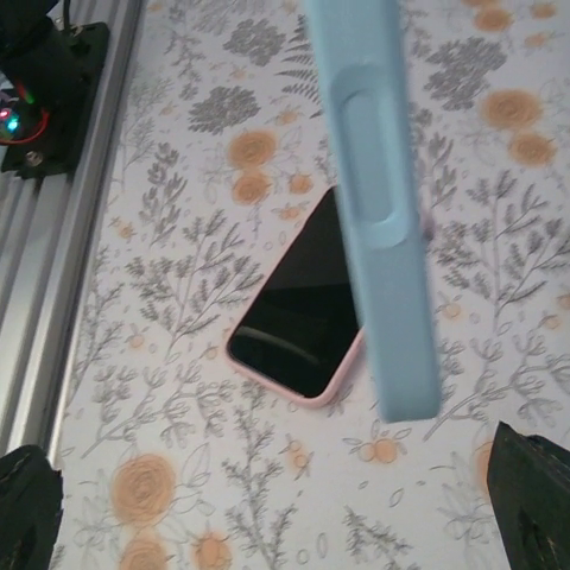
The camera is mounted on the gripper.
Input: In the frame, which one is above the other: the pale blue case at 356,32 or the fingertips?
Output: the pale blue case at 356,32
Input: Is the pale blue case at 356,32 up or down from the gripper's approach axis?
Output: up
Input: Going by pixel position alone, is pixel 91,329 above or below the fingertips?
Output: above
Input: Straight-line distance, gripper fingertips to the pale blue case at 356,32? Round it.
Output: around 7 cm
